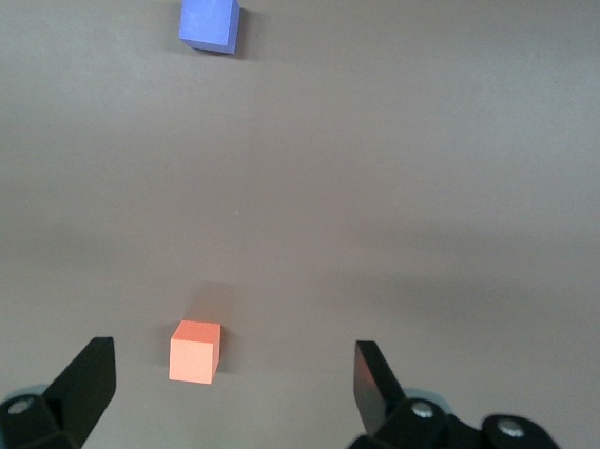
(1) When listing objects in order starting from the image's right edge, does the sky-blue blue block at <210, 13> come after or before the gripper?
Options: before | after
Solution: after
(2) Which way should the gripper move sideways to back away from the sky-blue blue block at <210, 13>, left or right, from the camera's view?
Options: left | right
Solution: right
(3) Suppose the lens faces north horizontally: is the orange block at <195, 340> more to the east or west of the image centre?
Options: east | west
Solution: west
